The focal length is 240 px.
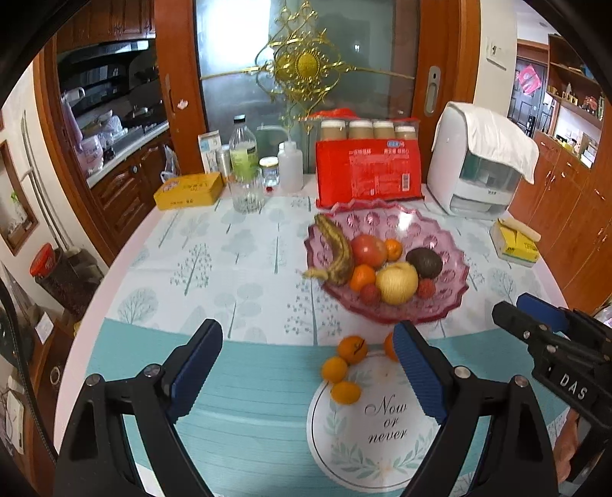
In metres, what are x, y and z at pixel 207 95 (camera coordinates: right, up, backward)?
(-0.278, 0.472, -0.512)

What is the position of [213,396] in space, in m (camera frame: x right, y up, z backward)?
(-0.122, -0.184, -0.260)

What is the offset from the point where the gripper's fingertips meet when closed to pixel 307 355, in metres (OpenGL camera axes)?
(0.005, -0.099, -0.176)

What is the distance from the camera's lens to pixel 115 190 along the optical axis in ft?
3.388

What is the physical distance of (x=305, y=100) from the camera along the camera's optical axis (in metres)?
0.535

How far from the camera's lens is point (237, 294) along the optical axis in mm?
378

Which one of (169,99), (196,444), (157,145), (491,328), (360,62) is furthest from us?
(157,145)

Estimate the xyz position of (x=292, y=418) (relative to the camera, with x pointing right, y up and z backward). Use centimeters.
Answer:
(-1.5, -20.0, -24.6)

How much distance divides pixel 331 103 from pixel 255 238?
42.8cm

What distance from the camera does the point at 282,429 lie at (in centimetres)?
23.5

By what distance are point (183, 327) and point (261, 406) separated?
0.176 m

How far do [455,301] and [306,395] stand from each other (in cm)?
23.9

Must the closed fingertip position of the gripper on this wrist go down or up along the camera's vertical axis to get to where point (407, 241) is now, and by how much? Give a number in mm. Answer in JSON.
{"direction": "up", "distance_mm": 70}

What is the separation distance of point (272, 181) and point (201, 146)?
24.7cm

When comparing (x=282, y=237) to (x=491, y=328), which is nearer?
(x=491, y=328)

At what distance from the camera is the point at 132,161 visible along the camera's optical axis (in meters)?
1.141

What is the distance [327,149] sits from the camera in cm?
45.5

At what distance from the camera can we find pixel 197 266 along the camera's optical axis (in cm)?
42.1

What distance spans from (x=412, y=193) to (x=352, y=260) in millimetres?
334

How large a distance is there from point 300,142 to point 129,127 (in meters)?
1.660

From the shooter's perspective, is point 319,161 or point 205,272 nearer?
point 205,272

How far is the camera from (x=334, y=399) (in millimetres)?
250

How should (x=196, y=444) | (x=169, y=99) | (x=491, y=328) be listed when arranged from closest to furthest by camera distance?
(x=196, y=444), (x=491, y=328), (x=169, y=99)

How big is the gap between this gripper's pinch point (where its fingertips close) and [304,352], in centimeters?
20.4

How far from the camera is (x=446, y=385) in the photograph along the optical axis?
6.3 cm

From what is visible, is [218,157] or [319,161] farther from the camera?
[218,157]

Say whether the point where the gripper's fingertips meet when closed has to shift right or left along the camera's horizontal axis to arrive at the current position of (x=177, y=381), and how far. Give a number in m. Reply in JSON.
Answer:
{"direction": "left", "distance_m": 0.044}
